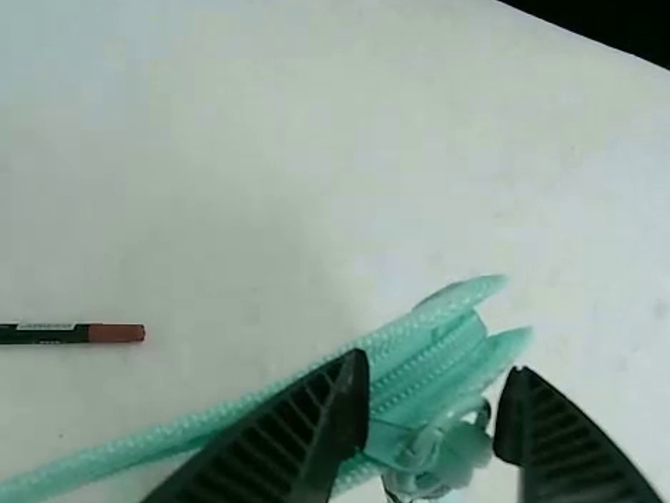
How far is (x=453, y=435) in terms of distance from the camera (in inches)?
5.72

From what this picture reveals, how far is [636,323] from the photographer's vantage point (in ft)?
0.975

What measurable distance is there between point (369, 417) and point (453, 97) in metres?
0.217

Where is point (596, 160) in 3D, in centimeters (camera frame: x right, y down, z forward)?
(13.0, -4.5, 31.4)

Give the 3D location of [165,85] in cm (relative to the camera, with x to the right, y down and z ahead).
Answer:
(-8.2, -8.0, 32.8)

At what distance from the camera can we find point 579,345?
0.296m

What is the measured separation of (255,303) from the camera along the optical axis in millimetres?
306

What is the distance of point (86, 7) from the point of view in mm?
338

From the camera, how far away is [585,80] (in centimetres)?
32.2

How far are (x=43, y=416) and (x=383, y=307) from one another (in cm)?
16.0

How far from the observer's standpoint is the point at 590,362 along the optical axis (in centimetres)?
29.5

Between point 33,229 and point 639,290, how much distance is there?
28.8 centimetres

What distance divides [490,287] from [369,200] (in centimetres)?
7.2

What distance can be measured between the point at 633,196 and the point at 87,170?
0.866 ft

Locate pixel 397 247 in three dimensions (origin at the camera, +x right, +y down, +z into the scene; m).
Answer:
(0.030, -0.002, 0.309)

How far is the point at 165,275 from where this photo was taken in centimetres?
30.9

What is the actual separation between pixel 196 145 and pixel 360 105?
8.2 centimetres

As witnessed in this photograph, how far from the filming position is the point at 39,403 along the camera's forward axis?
0.299m
